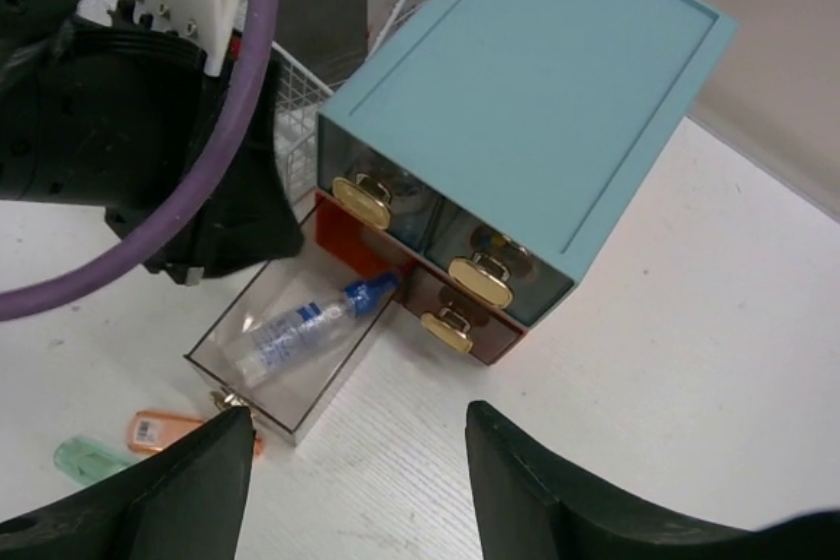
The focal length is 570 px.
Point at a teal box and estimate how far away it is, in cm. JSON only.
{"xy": [536, 122], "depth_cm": 31.5}
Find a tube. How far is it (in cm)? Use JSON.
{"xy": [301, 324], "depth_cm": 40.5}
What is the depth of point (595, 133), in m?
0.316
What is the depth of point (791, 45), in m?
0.459
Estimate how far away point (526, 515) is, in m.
0.089
